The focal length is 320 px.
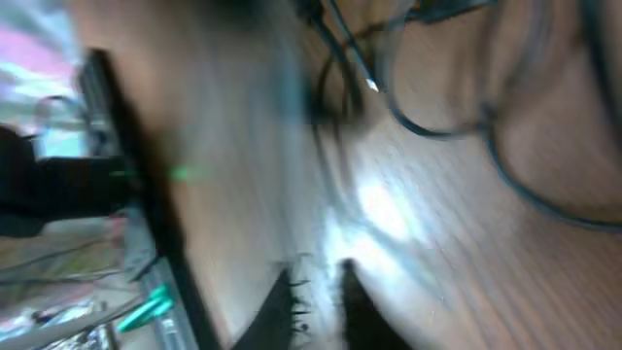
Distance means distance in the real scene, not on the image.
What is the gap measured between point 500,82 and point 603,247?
9.2 cm

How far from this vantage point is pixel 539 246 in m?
0.155

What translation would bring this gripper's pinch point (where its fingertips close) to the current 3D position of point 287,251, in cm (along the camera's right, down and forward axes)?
(-1.6, 2.5, 14.9)

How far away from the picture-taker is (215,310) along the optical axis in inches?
11.40

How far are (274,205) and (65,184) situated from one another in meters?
0.200

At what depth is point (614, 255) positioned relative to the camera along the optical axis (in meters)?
0.140

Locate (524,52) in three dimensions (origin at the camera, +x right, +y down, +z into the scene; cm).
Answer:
(11.1, -6.3, 16.1)

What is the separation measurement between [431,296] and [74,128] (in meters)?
0.414

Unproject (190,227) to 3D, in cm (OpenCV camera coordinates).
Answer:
(-11.7, 5.4, 31.3)

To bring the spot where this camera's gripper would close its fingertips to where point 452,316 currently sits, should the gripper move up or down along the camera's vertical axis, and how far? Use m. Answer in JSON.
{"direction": "down", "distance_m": 0.046}

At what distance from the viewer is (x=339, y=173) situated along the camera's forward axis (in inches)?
8.65

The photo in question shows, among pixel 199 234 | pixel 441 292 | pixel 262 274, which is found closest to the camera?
pixel 441 292

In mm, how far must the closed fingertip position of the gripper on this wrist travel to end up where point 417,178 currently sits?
120

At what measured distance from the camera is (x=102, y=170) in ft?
1.036

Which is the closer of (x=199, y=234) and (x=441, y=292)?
(x=441, y=292)

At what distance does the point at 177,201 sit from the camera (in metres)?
0.326

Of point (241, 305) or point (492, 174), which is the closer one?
point (492, 174)

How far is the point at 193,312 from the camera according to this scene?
0.293 meters

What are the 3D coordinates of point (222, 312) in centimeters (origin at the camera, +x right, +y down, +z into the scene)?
(-7.8, 12.6, 28.4)

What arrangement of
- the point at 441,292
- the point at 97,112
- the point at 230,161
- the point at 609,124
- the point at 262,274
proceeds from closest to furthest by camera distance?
1. the point at 609,124
2. the point at 441,292
3. the point at 262,274
4. the point at 230,161
5. the point at 97,112

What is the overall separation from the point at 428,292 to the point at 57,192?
0.316m

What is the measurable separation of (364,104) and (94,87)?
357mm

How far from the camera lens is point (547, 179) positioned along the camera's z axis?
0.505 feet

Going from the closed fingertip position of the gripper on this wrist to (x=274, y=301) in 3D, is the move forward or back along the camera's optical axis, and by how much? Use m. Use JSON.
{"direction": "back", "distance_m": 0.023}

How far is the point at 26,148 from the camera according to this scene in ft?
0.882

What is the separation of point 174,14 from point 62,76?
2.196 ft

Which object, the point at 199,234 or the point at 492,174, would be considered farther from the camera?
the point at 199,234
